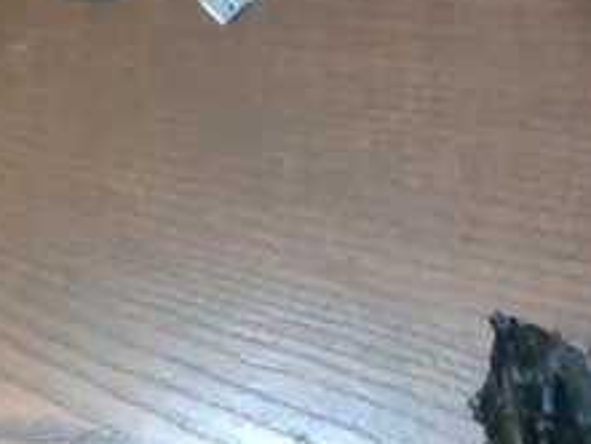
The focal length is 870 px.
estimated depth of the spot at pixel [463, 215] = 26.9 cm.
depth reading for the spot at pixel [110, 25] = 30.6 cm.
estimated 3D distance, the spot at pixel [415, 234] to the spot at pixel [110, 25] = 12.9 cm.
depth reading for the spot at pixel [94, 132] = 30.6 cm.
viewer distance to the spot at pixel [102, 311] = 30.2 cm.
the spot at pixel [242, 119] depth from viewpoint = 29.0 cm.
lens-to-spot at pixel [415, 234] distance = 27.3 cm.
